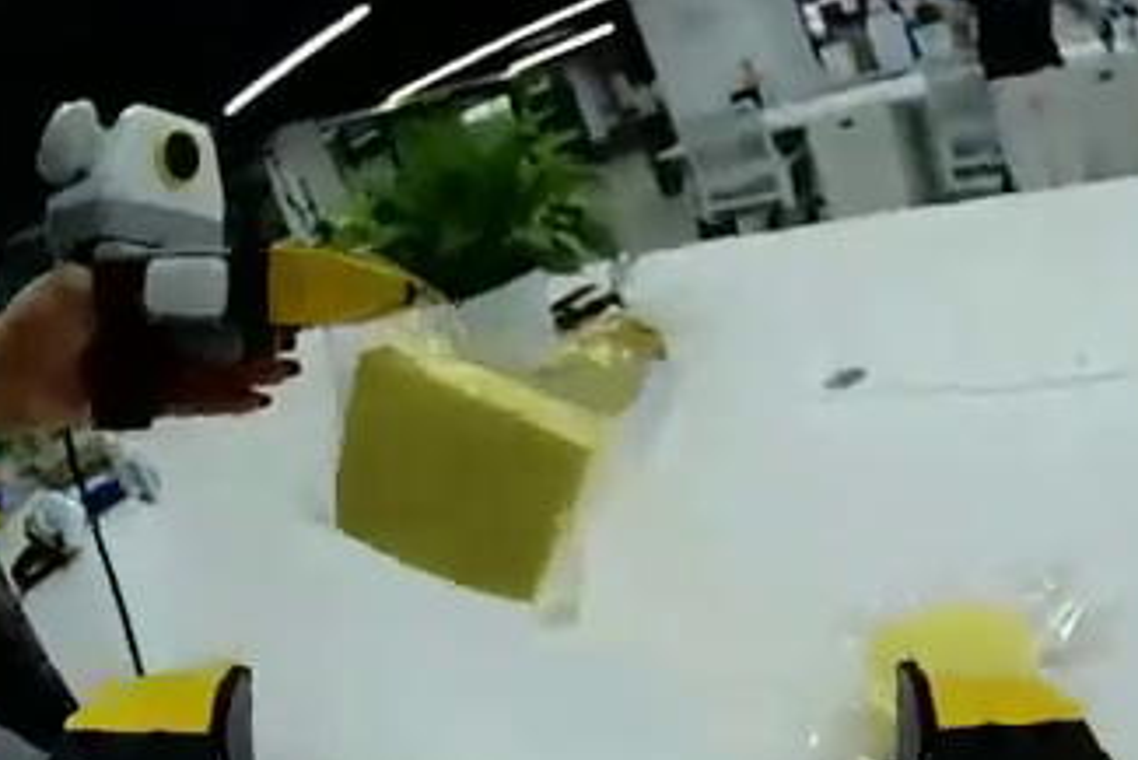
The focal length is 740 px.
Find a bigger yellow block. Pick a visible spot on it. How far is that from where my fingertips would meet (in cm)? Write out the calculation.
Where the fingertips would meet: pixel (634, 650), depth ≈ 12.8 cm
Bigger yellow block: pixel (463, 467), depth ≈ 23.7 cm
Forward = object depth - fingertip depth = 23.7 - 12.8 = 10.9 cm
Right of the fingertips ≈ -4.7 cm
Down from the fingertips ≈ -1.7 cm
Distance = √(forward² + right² + down²) = √(10.9² + (-4.7)² + (-1.7)²) = 12.0 cm
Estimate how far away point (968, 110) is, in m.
2.727
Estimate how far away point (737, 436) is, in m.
0.607
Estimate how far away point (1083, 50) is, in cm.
227.8
